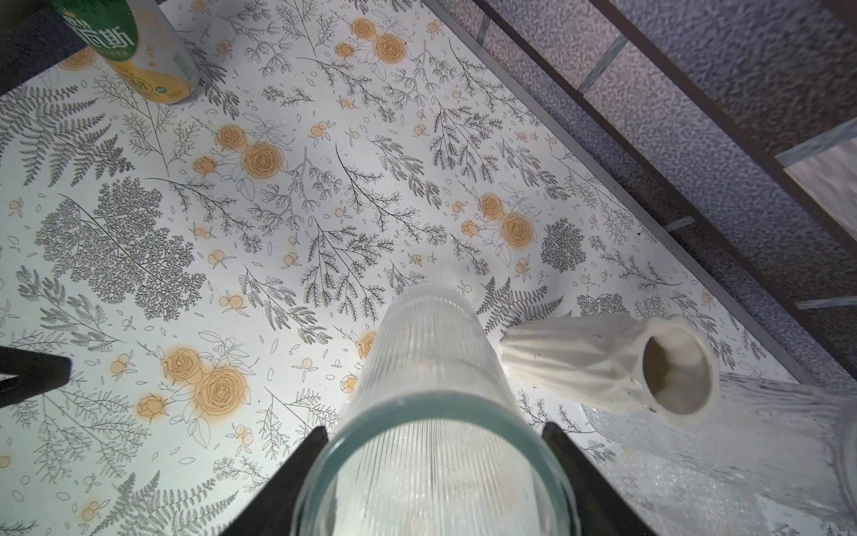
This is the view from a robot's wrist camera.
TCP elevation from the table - 22 cm
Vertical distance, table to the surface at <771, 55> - 16 cm
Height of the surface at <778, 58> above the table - 16 cm
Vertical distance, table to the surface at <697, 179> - 5 cm
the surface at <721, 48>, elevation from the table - 14 cm
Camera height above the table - 32 cm
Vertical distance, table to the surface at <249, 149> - 0 cm
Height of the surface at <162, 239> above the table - 0 cm
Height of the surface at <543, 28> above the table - 5 cm
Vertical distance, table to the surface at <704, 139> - 9 cm
